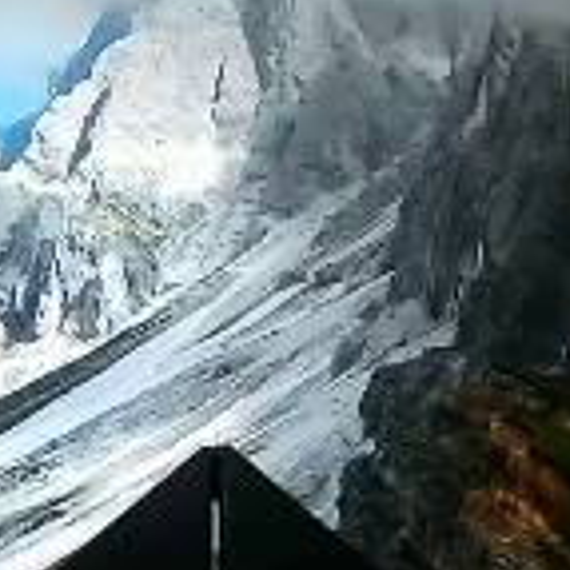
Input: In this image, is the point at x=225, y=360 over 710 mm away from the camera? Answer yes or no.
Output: No
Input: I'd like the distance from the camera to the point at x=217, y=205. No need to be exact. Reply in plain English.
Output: Estimated at 492 mm.
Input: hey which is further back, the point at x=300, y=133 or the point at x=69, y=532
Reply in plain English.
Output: the point at x=300, y=133
